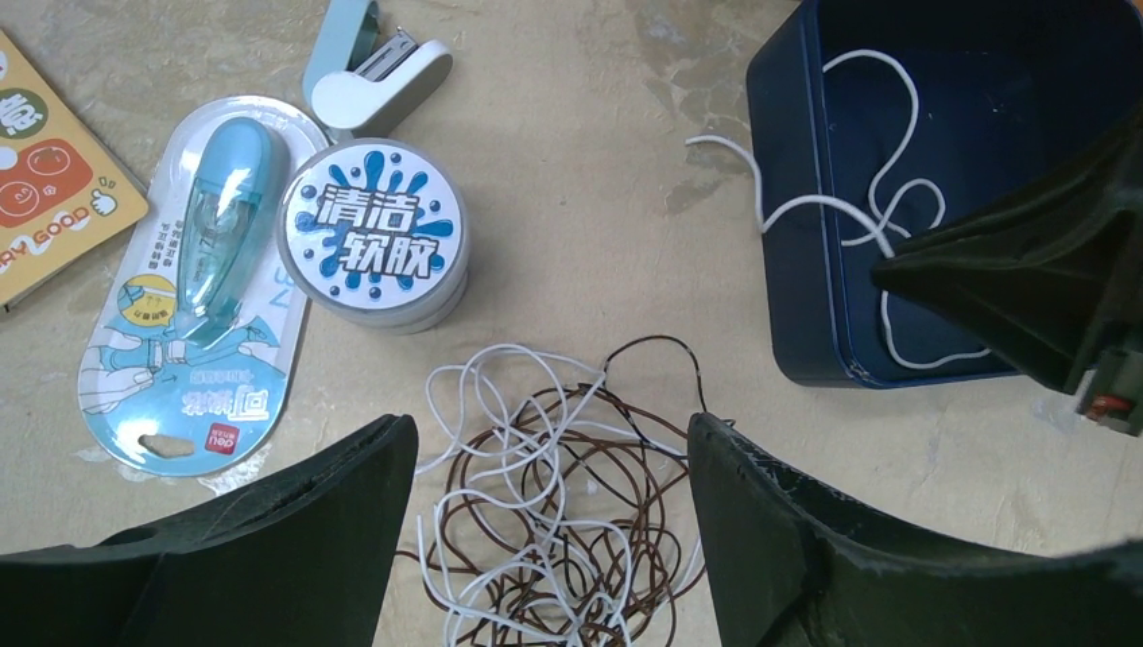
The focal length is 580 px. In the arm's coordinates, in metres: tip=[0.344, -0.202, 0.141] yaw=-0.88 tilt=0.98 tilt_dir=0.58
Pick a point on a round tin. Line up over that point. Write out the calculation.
Round tin: pixel (371, 214)
Where the gripper would land: (515, 418)
Error right in the picture ≈ -0.056 m
Error up in the picture ≈ 0.069 m
Picture right, in the arm's axes = (cos(yaw), sin(yaw)) = (cos(-0.88), sin(-0.88)) = (0.637, -0.771)
Picture up, in the arm's axes = (-sin(yaw), cos(yaw)) = (0.771, 0.637)
Move = error right * picture right + error up * picture up = -0.056 * (0.637, -0.771) + 0.069 * (0.771, 0.637) = (0.018, 0.087) m
New position = tip + move = (0.344, -0.202) + (0.018, 0.087) = (0.362, -0.115) m
Distance to move = sqrt(0.018^2 + 0.087^2) = 0.089 m
Lined up before moving (within 0.02 m)? 0.089 >= 0.02, so no
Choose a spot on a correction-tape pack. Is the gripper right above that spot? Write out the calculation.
Correction-tape pack: pixel (188, 357)
Where the gripper would land: (515, 418)
Error right in the picture ≈ -0.140 m
Error up in the picture ≈ 0.024 m
Picture right, in the arm's axes = (cos(yaw), sin(yaw)) = (cos(-0.88), sin(-0.88)) = (0.637, -0.771)
Picture up, in the arm's axes = (-sin(yaw), cos(yaw)) = (0.771, 0.637)
Move = error right * picture right + error up * picture up = -0.140 * (0.637, -0.771) + 0.024 * (0.771, 0.637) = (-0.071, 0.123) m
New position = tip + move = (0.344, -0.202) + (-0.071, 0.123) = (0.273, -0.079) m
Distance to move = sqrt((-0.071)^2 + 0.123^2) = 0.142 m
Lined up (within 0.02 m)? 0.142 >= 0.02, so no
